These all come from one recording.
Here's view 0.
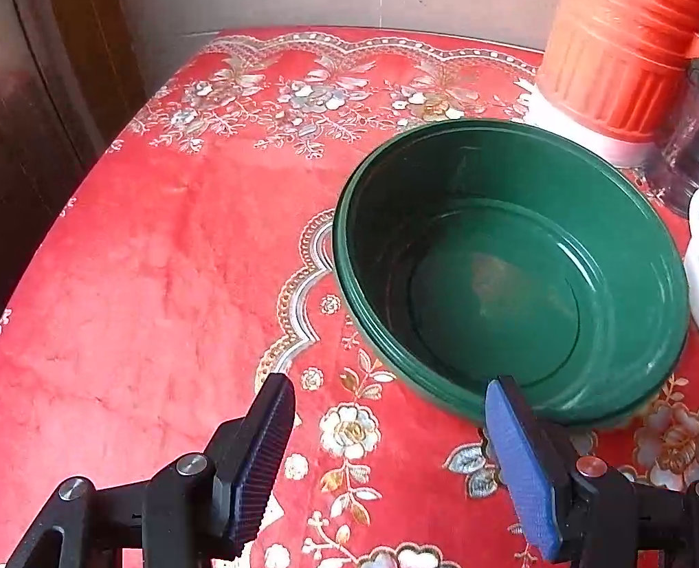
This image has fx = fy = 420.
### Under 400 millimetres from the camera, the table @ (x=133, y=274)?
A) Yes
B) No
A)

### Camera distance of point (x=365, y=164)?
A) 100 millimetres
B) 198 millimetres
B)

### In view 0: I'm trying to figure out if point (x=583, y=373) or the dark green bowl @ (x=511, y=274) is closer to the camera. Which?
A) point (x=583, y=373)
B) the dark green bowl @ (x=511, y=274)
A)

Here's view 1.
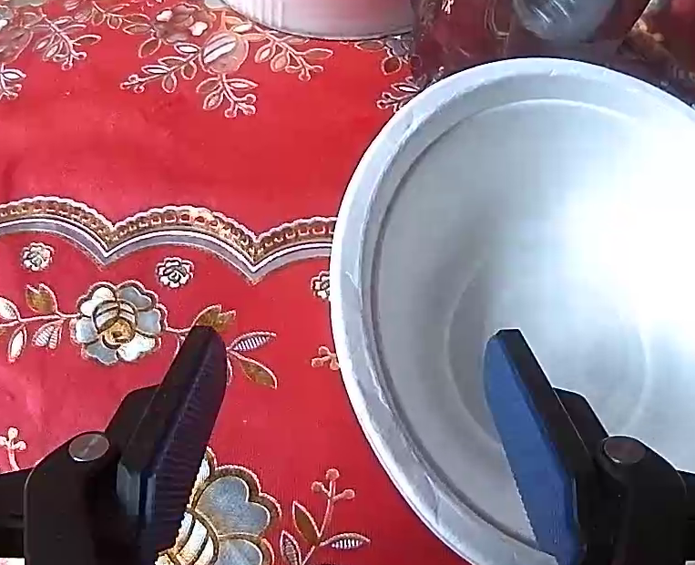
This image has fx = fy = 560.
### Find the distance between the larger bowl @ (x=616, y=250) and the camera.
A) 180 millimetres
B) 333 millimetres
A)

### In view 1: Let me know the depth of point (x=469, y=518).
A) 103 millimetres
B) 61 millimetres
A)

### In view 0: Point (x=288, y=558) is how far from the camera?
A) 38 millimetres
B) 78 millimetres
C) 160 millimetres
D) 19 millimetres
C)

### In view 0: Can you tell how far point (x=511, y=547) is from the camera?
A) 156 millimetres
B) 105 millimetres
A)

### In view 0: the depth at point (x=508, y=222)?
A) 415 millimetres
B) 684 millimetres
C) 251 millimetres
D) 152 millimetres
C)

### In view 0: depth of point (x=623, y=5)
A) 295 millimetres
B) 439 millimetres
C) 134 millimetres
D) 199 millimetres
D)

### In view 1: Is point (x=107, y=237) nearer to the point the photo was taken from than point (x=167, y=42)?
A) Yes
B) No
A)

